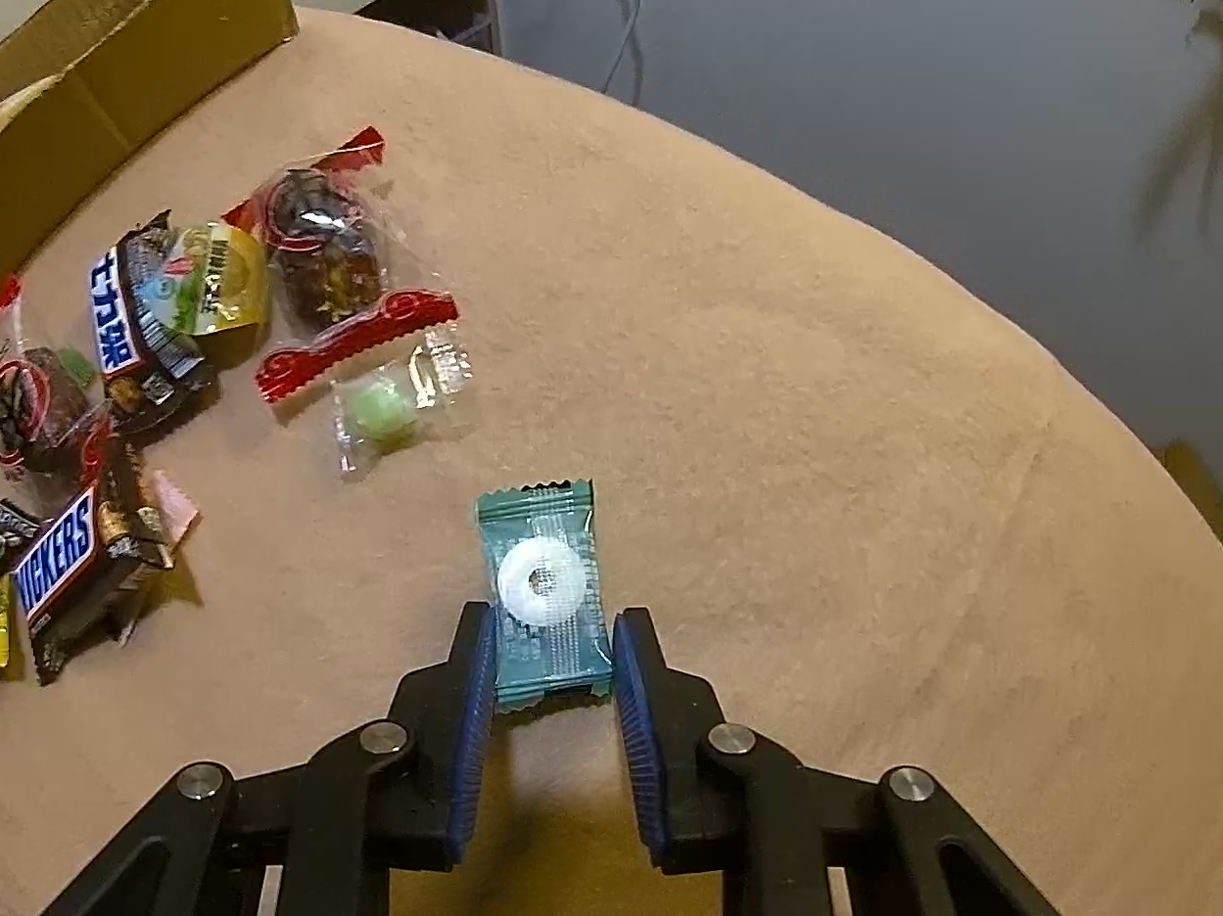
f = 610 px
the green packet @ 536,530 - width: 2.1 cm.
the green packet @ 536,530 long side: 4.2 cm.
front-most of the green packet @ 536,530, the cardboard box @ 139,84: The green packet.
